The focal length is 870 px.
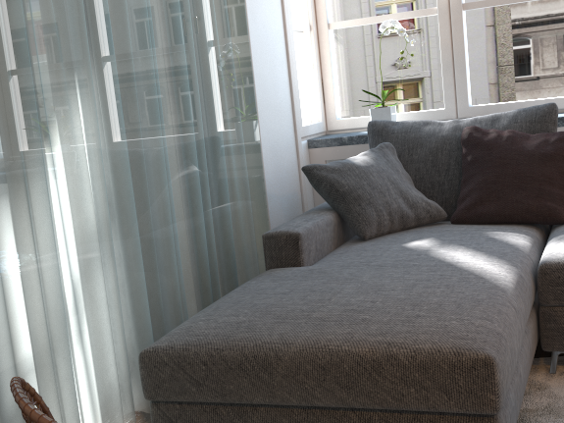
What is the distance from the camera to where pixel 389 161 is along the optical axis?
12.4 ft

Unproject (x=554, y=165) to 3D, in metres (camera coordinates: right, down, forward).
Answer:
(1.09, -0.18, 3.54)

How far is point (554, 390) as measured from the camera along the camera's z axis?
2.84 meters

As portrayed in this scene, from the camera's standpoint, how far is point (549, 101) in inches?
169

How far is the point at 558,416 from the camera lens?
103 inches

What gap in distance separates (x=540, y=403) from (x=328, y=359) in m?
0.92

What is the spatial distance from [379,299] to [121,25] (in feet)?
3.88

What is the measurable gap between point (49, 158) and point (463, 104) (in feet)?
8.56

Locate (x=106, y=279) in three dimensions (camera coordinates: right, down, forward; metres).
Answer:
(-0.53, 0.20, 2.59)

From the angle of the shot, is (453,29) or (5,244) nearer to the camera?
(5,244)

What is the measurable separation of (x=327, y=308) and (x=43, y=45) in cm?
107

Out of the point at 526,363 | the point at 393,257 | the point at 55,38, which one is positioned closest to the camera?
the point at 55,38

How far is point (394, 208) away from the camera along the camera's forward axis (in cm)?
357

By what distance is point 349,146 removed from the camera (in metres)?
4.33

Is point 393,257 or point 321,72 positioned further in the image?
point 321,72

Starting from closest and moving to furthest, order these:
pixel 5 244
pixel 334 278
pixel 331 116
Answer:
pixel 5 244
pixel 334 278
pixel 331 116

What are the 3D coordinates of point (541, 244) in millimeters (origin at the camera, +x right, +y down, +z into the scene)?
(999, 130, 3399)

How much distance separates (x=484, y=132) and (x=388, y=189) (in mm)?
489

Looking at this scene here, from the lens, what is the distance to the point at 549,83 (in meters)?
57.9

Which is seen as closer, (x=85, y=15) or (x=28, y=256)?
(x=28, y=256)

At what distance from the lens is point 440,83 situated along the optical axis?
199 ft

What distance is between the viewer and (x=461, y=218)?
3604mm

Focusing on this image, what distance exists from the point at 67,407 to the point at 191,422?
0.35 metres
